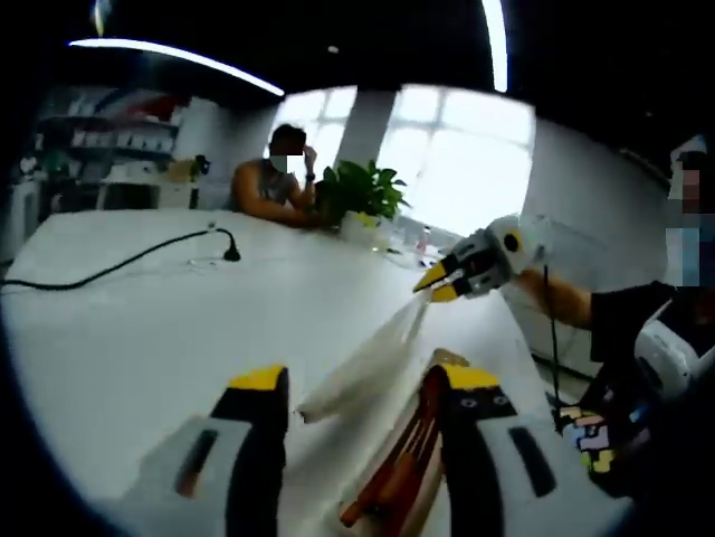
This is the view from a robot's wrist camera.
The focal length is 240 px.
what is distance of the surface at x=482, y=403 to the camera About 7.0 centimeters.
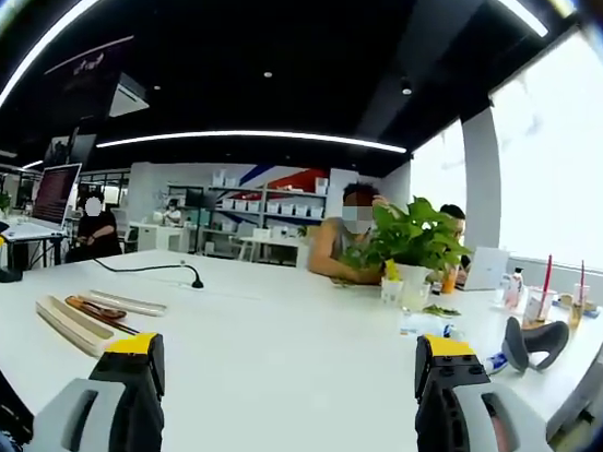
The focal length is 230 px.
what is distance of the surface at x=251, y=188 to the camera About 511.2 centimeters.
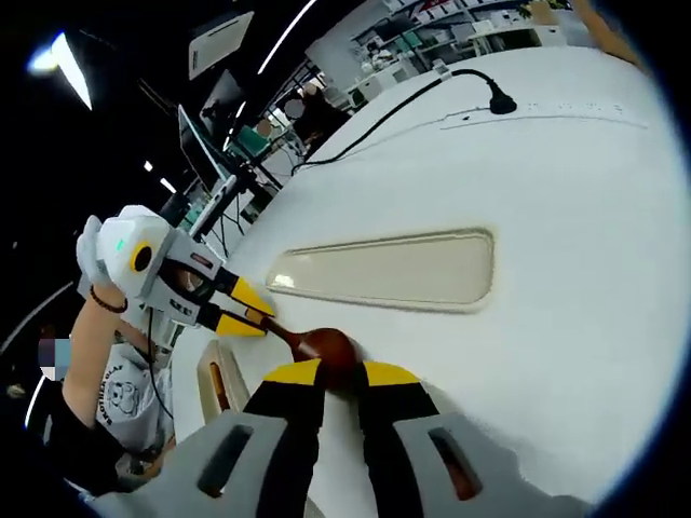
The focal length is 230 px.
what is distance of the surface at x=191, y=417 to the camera About 19.9 centimeters.
